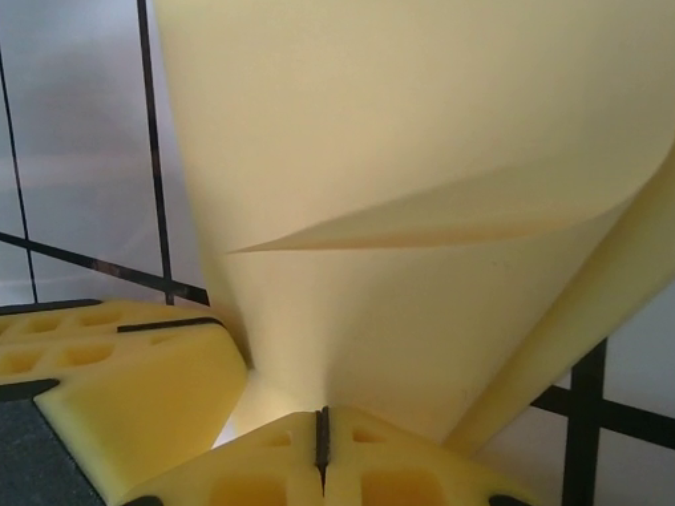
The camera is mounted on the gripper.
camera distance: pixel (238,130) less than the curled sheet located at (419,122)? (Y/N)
N
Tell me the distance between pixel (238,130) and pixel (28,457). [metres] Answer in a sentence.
From pixel (238,130) to pixel (28,457) it is 0.069 metres.
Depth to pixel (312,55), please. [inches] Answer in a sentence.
The distance between the lens and pixel (312,55) is 3.5 inches.
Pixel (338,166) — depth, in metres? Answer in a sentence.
From the viewpoint of this photo, pixel (338,166) is 0.090 metres away.
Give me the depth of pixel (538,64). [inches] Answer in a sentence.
Pixel (538,64) lies at roughly 2.6 inches from the camera.
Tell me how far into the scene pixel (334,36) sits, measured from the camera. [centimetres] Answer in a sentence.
From the lens, pixel (334,36) is about 8.6 centimetres away.
